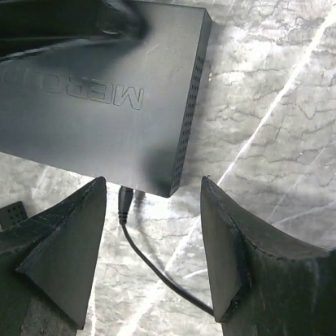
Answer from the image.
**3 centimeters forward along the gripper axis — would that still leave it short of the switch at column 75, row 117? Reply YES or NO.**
YES

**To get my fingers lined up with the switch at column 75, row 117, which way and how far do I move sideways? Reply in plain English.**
About 4.5 centimeters to the left.

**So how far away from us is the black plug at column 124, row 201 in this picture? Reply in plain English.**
The camera is 19.7 centimeters from the black plug at column 124, row 201.

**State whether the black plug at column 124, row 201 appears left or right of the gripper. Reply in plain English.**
Left.

